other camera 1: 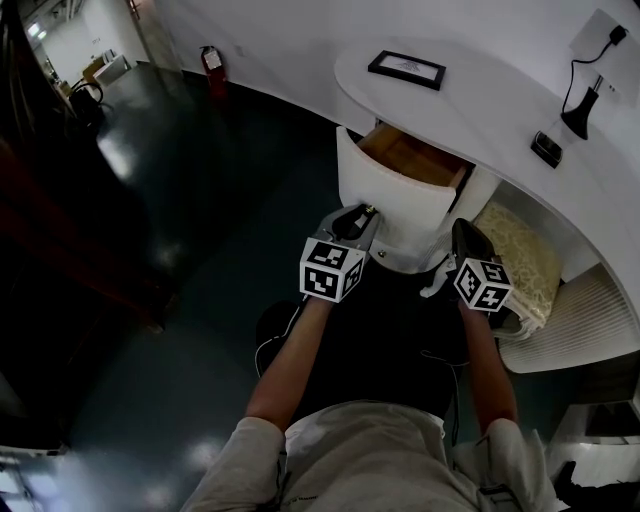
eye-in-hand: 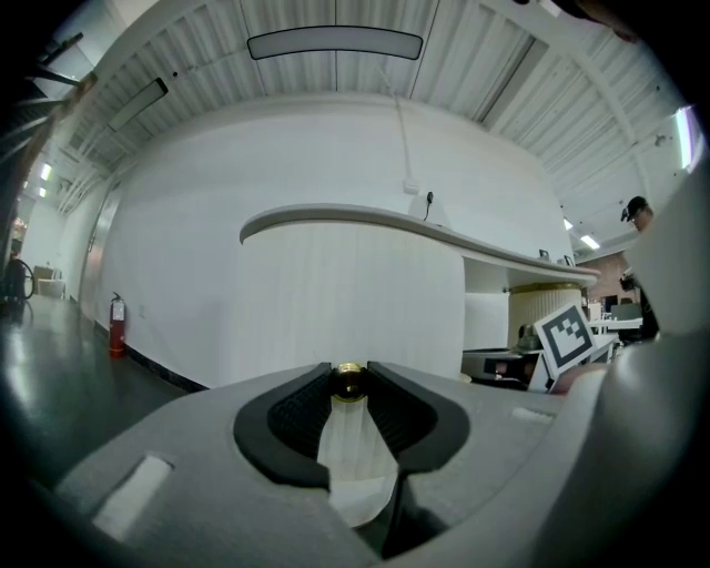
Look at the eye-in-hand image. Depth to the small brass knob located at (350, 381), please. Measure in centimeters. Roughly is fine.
10
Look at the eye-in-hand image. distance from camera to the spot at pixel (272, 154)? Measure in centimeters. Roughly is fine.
89
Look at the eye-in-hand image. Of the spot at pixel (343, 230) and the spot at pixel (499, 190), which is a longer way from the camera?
spot at pixel (499, 190)
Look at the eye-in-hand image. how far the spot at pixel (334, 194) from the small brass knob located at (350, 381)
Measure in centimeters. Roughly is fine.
93
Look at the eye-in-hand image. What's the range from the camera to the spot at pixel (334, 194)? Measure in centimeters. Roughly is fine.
86
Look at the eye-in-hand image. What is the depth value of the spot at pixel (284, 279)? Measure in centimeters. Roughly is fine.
13
